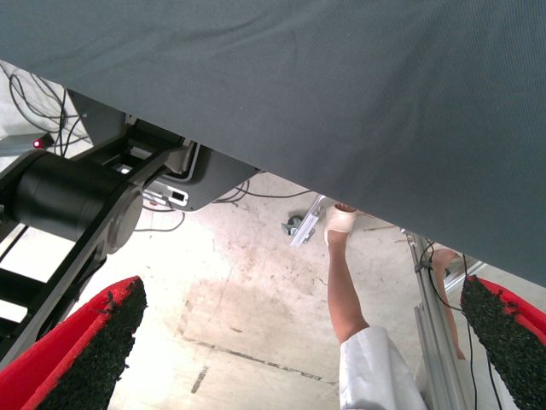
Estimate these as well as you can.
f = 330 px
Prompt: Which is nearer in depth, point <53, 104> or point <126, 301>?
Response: Point <126, 301>

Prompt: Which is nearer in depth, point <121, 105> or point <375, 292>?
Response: Point <121, 105>

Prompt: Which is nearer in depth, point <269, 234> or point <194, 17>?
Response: Point <194, 17>

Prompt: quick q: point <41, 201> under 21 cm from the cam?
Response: No

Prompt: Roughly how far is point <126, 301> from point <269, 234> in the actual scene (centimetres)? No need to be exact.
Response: 151 cm

